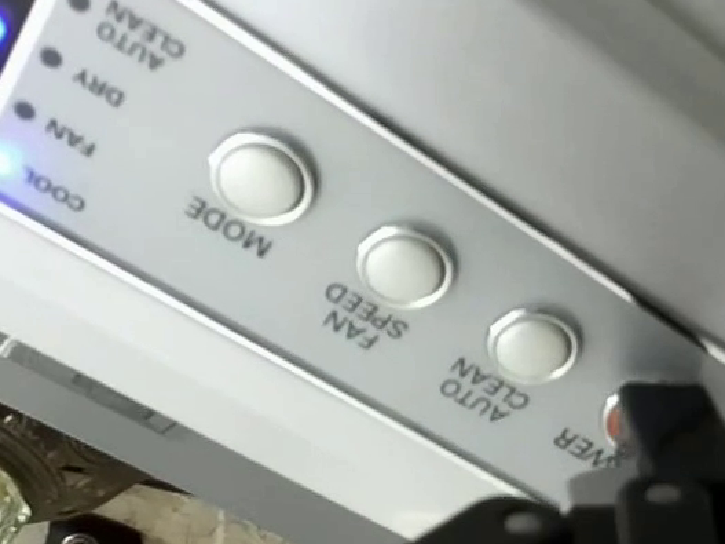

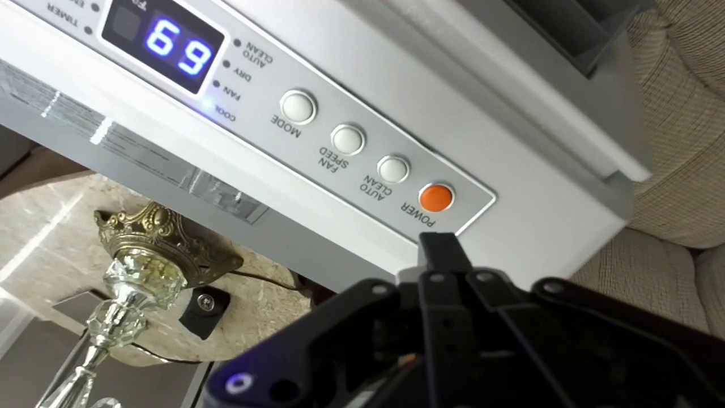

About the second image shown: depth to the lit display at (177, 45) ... 171 mm
